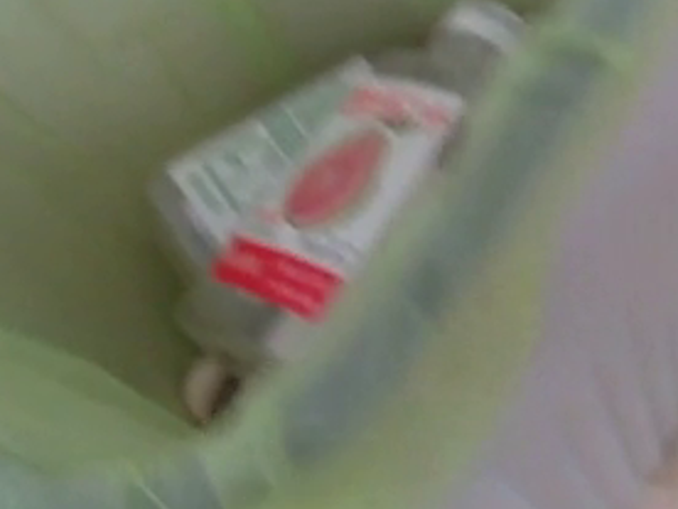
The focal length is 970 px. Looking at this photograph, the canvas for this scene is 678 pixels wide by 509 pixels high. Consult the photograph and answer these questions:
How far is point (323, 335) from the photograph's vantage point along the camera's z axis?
0.14 meters

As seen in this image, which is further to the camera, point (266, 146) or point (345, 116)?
point (266, 146)

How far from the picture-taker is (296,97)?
15.51 inches

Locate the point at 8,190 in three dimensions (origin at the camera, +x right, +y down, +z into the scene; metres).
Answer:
(-0.112, -0.022, 0.345)

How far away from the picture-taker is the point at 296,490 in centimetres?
13.2

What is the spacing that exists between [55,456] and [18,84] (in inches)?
8.52

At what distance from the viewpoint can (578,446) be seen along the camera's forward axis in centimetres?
25.3

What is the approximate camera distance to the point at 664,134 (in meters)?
0.20

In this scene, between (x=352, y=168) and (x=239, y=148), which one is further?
(x=239, y=148)

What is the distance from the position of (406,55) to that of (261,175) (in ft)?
0.28

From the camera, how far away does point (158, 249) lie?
409 mm

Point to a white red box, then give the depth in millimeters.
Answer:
(308,197), 324 millimeters

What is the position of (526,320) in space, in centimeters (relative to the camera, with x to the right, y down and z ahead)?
(2.9, 1.0, 14.9)

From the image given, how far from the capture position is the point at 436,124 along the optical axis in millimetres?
319

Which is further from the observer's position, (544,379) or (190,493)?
(544,379)

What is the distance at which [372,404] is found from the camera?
0.13 meters

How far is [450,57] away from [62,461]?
241 mm

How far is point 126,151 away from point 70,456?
0.804ft
